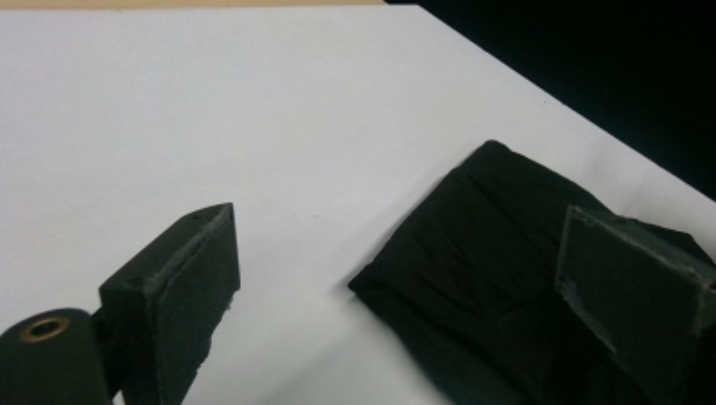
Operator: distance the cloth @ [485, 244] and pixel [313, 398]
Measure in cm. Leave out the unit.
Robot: 14
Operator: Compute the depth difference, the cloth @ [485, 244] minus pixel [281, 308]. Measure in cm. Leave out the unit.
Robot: 6
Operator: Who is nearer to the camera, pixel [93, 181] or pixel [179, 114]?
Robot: pixel [93, 181]
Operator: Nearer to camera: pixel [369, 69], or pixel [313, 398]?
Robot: pixel [313, 398]
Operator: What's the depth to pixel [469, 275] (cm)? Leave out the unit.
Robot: 21
